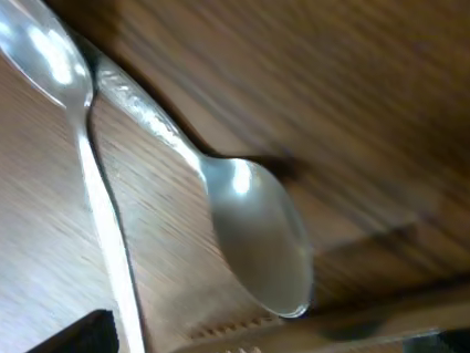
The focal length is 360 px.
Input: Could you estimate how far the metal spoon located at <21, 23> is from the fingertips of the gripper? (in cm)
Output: Roughly 10.3cm.
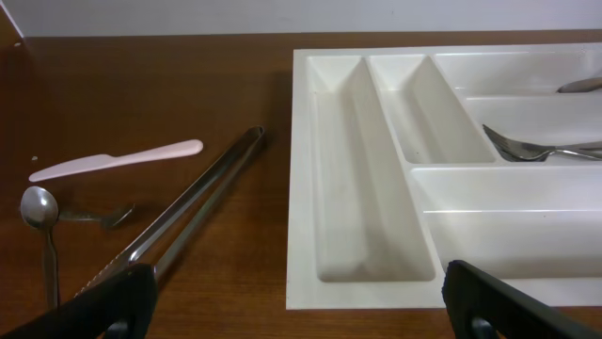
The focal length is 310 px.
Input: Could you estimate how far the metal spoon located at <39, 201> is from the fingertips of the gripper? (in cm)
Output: Roughly 28.8cm.
